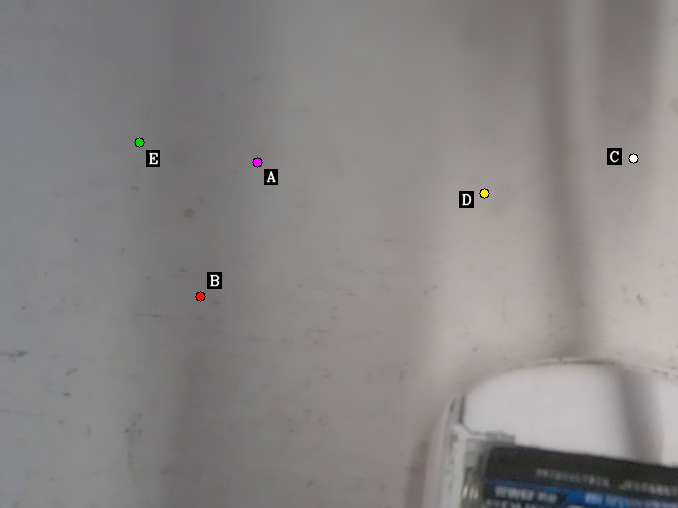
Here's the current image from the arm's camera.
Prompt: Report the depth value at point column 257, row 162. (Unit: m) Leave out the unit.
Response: 0.133

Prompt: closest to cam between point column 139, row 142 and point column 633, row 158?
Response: point column 633, row 158

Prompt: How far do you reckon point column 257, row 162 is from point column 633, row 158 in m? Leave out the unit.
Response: 0.075

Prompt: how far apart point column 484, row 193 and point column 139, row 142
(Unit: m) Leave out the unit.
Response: 0.073

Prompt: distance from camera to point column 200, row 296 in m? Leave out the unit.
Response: 0.132

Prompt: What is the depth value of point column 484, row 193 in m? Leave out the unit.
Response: 0.111

